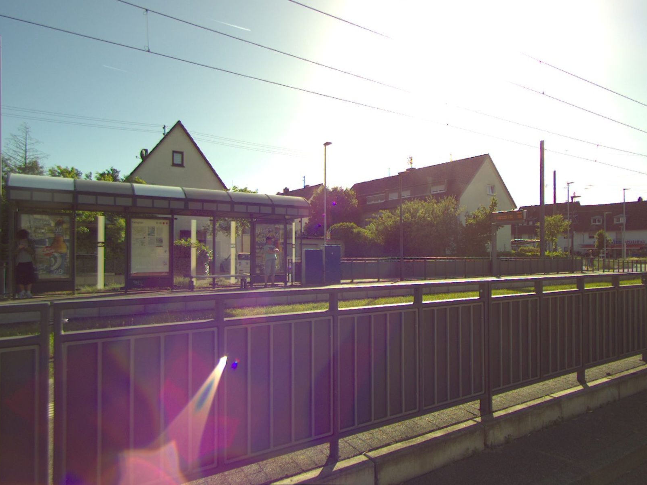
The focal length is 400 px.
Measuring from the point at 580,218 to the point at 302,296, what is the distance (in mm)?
87260

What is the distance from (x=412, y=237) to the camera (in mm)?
32506

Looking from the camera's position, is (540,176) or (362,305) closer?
(362,305)

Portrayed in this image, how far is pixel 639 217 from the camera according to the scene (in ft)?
243

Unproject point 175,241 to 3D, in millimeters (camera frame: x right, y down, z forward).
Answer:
(-8150, -27, 21522)

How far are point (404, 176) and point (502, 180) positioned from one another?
11.6 meters

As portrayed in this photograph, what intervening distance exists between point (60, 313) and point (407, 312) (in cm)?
786

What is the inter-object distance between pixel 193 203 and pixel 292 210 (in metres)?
3.28

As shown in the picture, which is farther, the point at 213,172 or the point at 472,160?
the point at 472,160

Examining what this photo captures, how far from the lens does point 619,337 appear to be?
4.36 metres

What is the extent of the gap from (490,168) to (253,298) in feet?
138

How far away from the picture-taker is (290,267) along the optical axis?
47.1ft

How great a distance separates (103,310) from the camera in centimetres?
914

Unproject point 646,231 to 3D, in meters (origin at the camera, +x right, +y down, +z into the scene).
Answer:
(56.55, -1.87, 72.82)

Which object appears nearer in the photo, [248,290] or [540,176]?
[248,290]

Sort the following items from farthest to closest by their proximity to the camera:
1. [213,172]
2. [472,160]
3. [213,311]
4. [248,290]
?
[472,160] > [213,172] > [248,290] > [213,311]

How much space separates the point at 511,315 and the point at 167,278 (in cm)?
1127

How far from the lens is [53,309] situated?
8550 millimetres

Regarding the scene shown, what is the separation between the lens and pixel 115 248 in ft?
65.4

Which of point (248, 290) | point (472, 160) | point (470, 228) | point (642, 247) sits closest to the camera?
point (248, 290)

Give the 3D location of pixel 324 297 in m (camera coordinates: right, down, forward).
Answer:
(0.04, 1.58, 11.90)

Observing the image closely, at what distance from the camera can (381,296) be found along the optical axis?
11.7 meters

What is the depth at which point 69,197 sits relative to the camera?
9.57 metres
